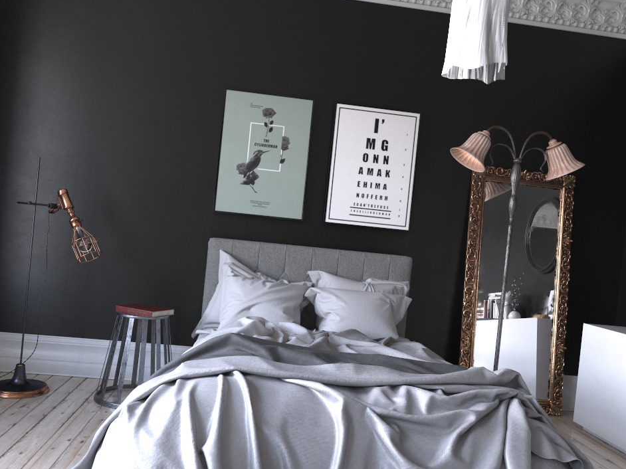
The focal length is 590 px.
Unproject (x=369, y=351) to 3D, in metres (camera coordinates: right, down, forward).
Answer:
(0.35, 0.73, 3.65)

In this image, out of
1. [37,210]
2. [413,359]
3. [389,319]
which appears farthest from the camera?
[37,210]

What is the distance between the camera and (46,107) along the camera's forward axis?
499cm

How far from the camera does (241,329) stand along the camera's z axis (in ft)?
11.7

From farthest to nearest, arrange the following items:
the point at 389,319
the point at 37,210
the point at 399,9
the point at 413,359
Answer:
the point at 399,9, the point at 37,210, the point at 389,319, the point at 413,359

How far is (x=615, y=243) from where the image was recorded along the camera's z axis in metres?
5.59

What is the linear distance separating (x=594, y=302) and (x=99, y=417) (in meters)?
4.46

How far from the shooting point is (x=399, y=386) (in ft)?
9.49

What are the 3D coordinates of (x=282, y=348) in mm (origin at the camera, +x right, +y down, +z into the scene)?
(-164, 605, 3113)

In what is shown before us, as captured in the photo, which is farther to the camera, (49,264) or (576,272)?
(576,272)

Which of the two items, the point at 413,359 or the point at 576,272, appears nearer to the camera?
the point at 413,359

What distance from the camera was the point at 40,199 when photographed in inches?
196

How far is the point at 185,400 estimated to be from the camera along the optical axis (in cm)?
255

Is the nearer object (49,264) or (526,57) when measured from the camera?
(49,264)

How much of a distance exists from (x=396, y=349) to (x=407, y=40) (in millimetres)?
2875

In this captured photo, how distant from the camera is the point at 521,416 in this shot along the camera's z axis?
2.67m

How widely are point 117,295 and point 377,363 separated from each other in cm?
274

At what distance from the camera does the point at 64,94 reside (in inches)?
197

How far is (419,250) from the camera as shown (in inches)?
211

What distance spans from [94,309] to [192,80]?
215cm

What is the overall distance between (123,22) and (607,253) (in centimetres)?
485

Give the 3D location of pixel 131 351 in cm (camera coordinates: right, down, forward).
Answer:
(-157, 101, 506)

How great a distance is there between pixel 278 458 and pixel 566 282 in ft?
12.8
